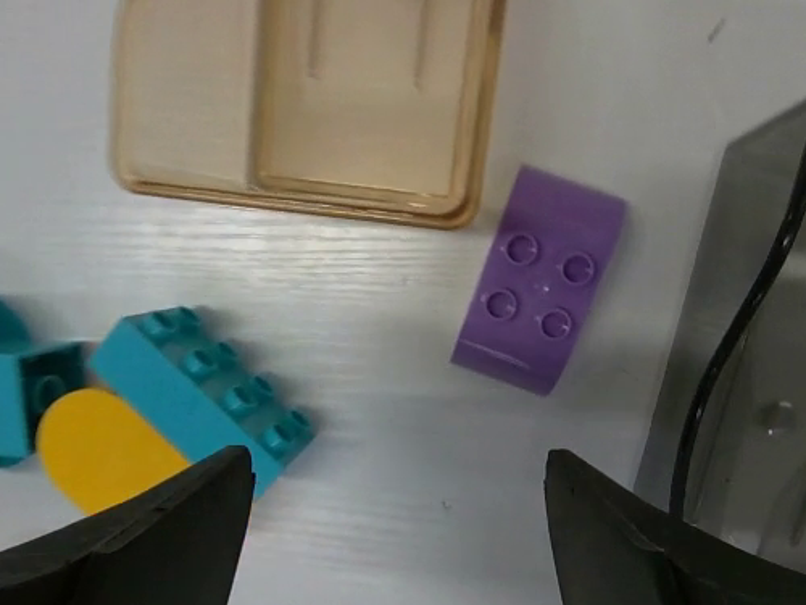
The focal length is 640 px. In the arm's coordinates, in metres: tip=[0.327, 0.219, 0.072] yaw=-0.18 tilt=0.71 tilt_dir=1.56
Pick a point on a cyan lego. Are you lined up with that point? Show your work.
Cyan lego: at (186, 379)
Spot straight below the gripper: (430, 411)
Error right in the picture ≈ -0.065 m
Error up in the picture ≈ 0.015 m
Picture right, in the arm's axes = (cos(yaw), sin(yaw)) = (cos(-0.18), sin(-0.18)) = (0.984, -0.179)
Picture up, in the arm's axes = (-sin(yaw), cos(yaw)) = (0.179, 0.984)
Move = error right × picture right + error up × picture up = -0.065 × (0.984, -0.179) + 0.015 × (0.179, 0.984) = (-0.061, 0.026) m
Target = tip + move = (0.327, 0.219) + (-0.061, 0.026) = (0.266, 0.245) m
Distance to move = √((-0.061)² + 0.026²) = 0.066 m
Lined up (within 0.02 m)? 0.066 ≥ 0.02, so no
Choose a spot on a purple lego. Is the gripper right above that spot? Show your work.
Purple lego: at (558, 234)
Spot straight below the gripper: (430, 411)
Error right in the picture ≈ 0.038 m
Error up in the picture ≈ 0.055 m
Picture right, in the arm's axes = (cos(yaw), sin(yaw)) = (cos(-0.18), sin(-0.18)) = (0.984, -0.179)
Picture up, in the arm's axes = (-sin(yaw), cos(yaw)) = (0.179, 0.984)
Move = error right × picture right + error up × picture up = 0.038 × (0.984, -0.179) + 0.055 × (0.179, 0.984) = (0.047, 0.047) m
Target = tip + move = (0.327, 0.219) + (0.047, 0.047) = (0.374, 0.266) m
Distance to move = √(0.047² + 0.047²) = 0.066 m
Lined up (within 0.02 m)? 0.066 ≥ 0.02, so no
